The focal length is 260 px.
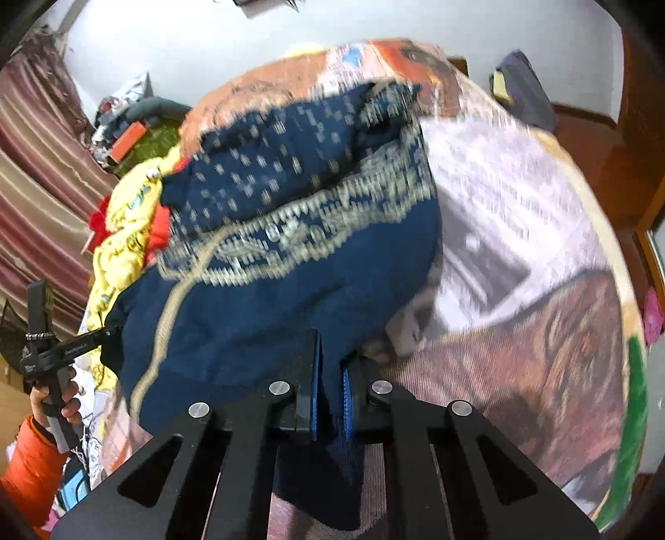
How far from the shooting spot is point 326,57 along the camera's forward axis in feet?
1.711

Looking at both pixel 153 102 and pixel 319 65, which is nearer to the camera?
pixel 319 65

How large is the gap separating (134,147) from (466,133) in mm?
1703

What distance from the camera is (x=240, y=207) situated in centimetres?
24.5

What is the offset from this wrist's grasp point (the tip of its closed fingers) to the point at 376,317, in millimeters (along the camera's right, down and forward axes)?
(28, -12, 13)

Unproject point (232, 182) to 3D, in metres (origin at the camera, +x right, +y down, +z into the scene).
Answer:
(-0.103, -0.104, 0.262)

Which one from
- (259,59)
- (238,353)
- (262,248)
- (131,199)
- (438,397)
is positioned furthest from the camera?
(259,59)

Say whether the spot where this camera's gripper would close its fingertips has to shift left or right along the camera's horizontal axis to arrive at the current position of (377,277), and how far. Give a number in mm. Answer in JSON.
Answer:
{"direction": "right", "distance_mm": 32}

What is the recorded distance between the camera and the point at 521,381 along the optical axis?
10.0 cm

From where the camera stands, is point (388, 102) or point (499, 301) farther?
point (388, 102)

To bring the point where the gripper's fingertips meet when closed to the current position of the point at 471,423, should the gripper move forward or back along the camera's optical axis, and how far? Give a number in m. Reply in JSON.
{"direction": "back", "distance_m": 0.073}

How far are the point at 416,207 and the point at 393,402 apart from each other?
147 millimetres

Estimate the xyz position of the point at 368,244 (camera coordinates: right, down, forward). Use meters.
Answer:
(0.030, -0.021, 0.177)

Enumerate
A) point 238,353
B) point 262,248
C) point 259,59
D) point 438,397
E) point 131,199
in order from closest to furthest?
point 438,397
point 238,353
point 262,248
point 131,199
point 259,59

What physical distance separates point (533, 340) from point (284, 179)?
24.5 centimetres

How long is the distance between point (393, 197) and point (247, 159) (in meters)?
0.174

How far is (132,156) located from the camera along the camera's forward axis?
1139 millimetres

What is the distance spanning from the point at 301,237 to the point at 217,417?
16.3 cm

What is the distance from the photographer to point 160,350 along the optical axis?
171mm

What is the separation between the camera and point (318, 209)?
0.222 metres

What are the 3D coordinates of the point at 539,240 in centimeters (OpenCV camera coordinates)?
(16.0, -2.6, 14.0)

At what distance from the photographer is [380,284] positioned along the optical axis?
15.6cm

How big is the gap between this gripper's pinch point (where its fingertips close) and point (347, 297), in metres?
0.038

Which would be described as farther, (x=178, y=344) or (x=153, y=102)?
(x=153, y=102)

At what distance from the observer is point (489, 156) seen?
0.652 feet

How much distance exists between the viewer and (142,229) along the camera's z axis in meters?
0.472

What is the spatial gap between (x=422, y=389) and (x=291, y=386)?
78 millimetres
